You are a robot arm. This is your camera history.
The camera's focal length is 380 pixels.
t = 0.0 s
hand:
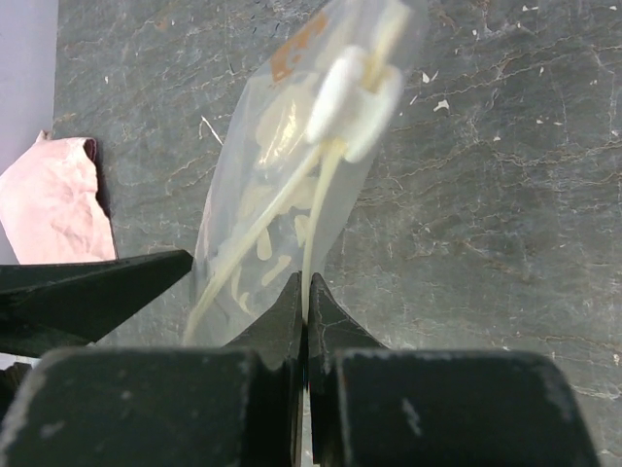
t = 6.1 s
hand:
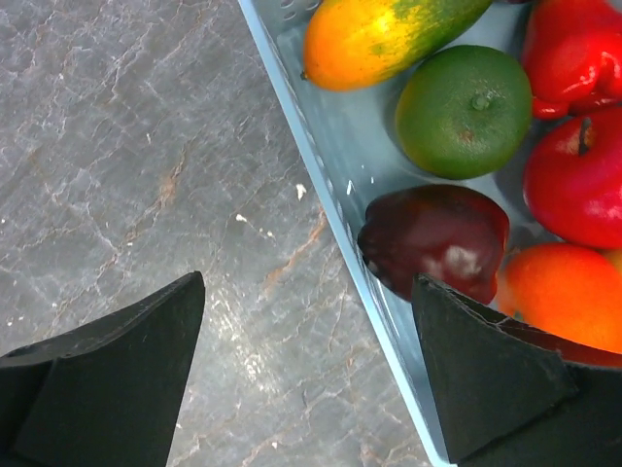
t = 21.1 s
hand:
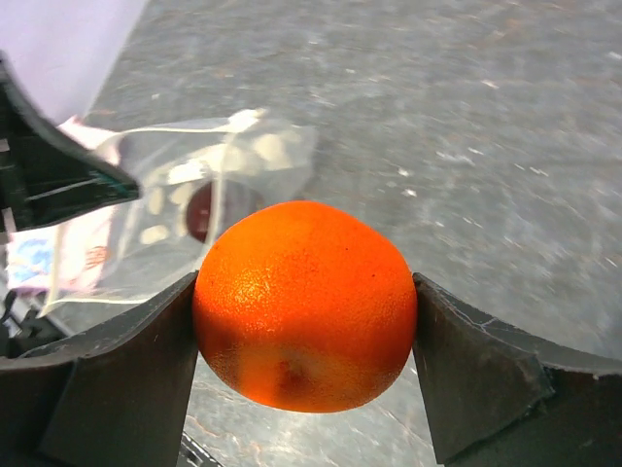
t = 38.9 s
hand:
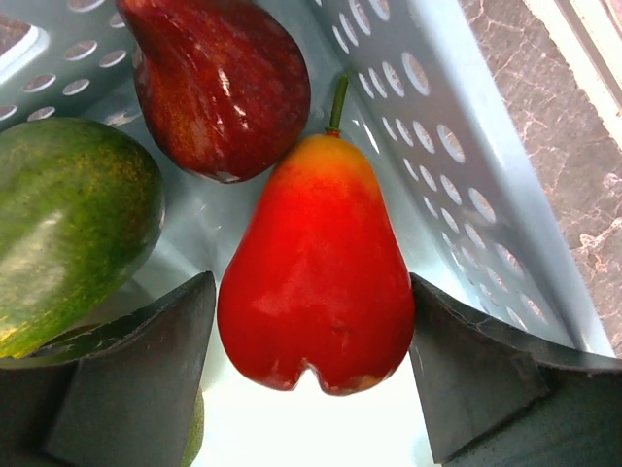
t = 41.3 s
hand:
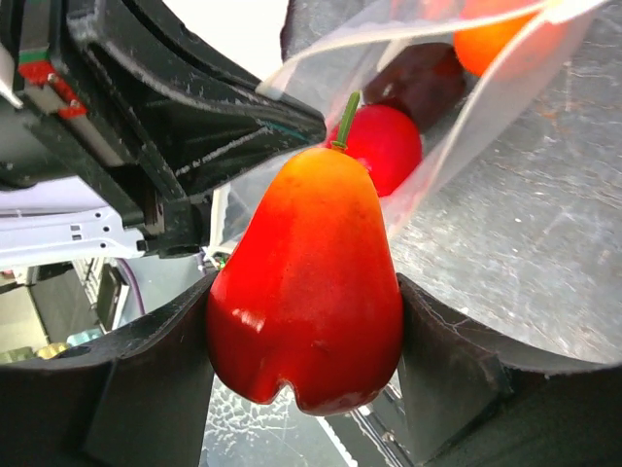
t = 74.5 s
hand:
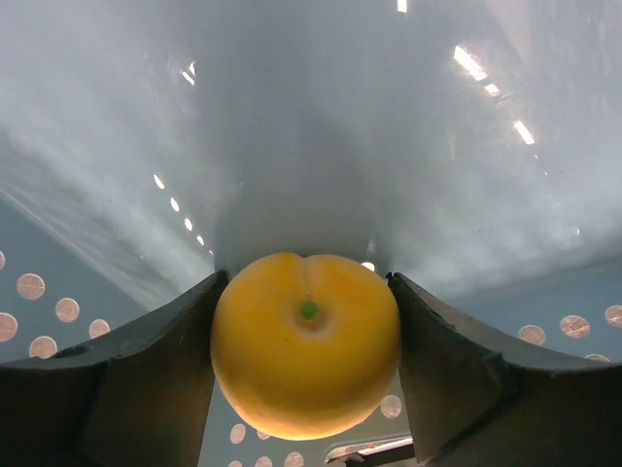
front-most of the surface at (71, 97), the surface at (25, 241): The surface at (71, 97)
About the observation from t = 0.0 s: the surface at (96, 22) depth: 51 centimetres
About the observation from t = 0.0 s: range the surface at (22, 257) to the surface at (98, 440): 68 centimetres
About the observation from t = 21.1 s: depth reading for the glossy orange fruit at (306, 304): 11 centimetres
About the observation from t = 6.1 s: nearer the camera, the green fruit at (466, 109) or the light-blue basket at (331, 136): The green fruit
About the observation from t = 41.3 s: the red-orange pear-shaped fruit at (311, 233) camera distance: 11 centimetres
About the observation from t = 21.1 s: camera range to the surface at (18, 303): 59 centimetres
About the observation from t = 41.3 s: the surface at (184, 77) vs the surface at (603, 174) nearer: The surface at (184, 77)
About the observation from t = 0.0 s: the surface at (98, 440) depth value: 3 centimetres
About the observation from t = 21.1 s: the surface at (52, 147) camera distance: 24 centimetres
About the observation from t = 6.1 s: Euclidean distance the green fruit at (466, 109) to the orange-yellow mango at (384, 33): 6 centimetres
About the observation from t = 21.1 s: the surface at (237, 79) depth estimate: 55 centimetres
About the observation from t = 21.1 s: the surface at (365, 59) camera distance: 47 centimetres
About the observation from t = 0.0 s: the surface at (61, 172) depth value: 52 centimetres
